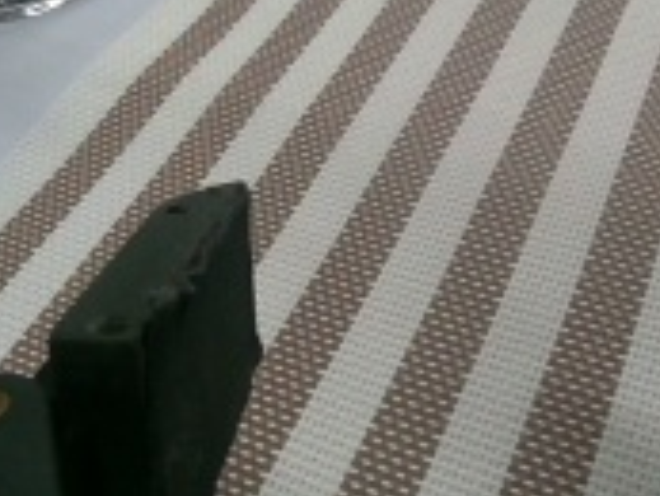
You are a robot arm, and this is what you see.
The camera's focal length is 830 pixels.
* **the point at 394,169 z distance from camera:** 166 millimetres
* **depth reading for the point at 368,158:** 169 millimetres
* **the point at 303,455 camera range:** 131 millimetres
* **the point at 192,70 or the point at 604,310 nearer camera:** the point at 604,310
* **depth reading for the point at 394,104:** 178 millimetres
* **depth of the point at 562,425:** 125 millimetres
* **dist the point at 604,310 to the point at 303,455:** 54 millimetres
